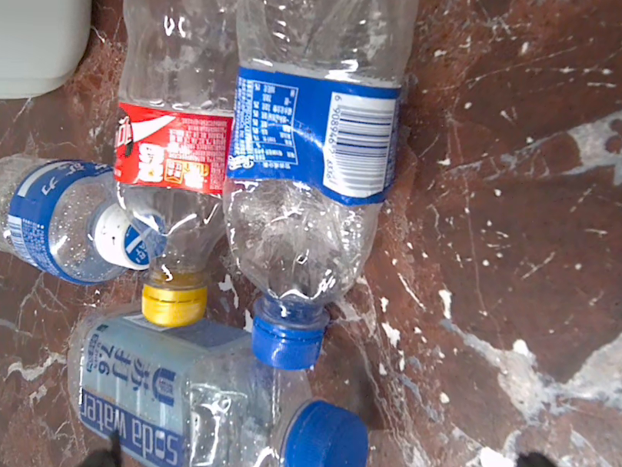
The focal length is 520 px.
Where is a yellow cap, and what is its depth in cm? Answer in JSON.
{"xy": [171, 307], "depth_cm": 23.6}
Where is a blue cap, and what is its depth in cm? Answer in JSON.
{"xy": [325, 451], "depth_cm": 18.4}
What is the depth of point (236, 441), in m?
0.203
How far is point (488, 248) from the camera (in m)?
0.186
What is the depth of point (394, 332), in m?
0.211
